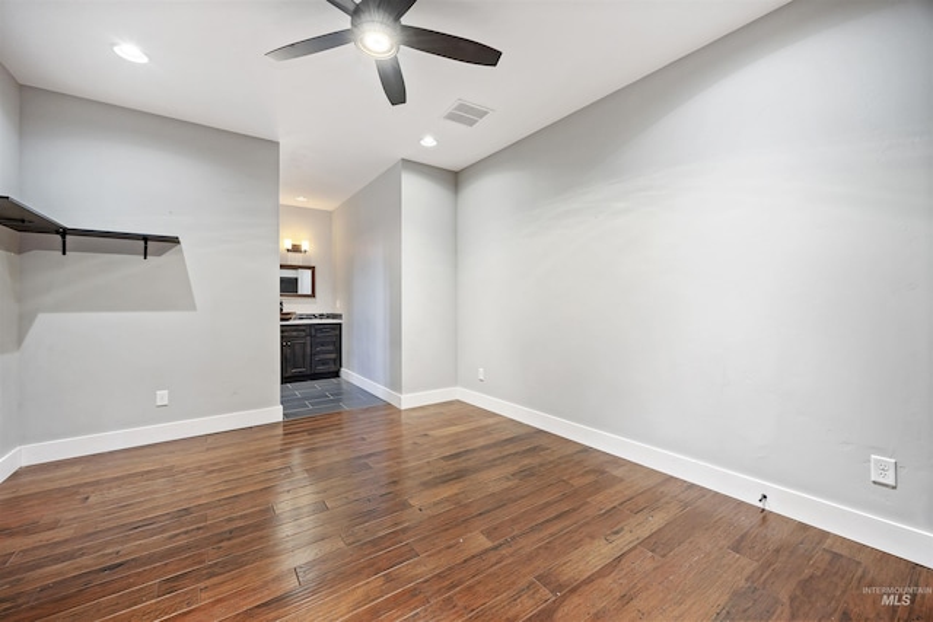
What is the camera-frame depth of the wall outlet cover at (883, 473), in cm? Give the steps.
Opposite edges: (883, 456), (883, 486)
Physical size parallel to the image plane ≈ 14.4 cm
Apparent size = 486 − 456 = 30 px
Focal length ≈ 370 px
Distance from the camera = focal length × physical size / apparent size = 370 × 14.4 / 30 = 177.6 cm
